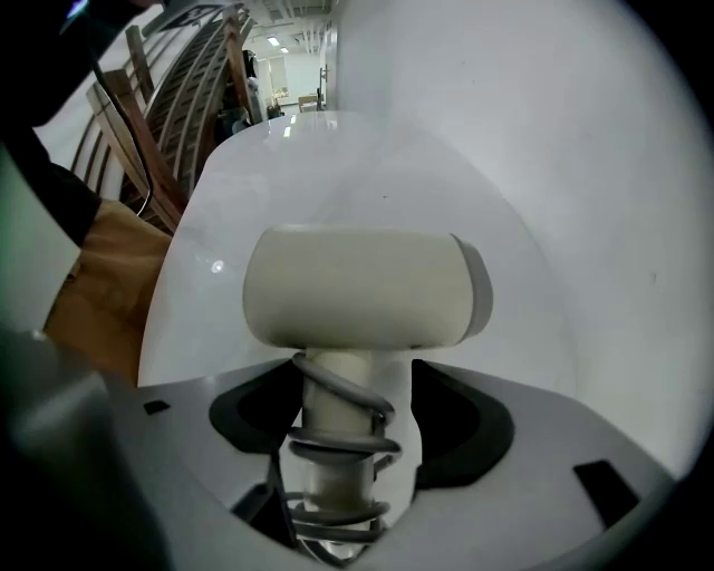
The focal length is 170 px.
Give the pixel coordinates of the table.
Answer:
(335,166)

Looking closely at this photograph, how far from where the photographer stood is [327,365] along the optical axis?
0.230 ft

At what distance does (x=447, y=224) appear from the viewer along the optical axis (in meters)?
0.200
